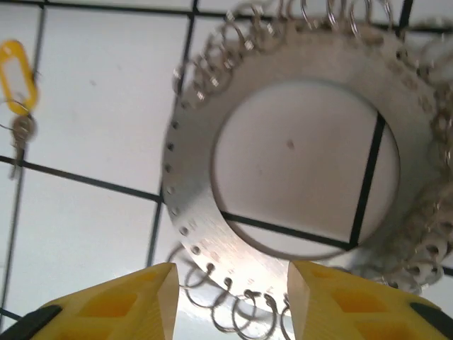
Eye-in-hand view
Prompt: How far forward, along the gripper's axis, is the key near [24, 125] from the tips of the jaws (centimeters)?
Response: 10.1 centimeters.

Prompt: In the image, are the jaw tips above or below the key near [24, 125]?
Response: Below.

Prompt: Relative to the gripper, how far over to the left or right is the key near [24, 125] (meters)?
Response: Left 0.130 meters.

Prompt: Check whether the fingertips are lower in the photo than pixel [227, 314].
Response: No.

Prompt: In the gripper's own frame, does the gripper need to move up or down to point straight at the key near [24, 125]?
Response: Up.

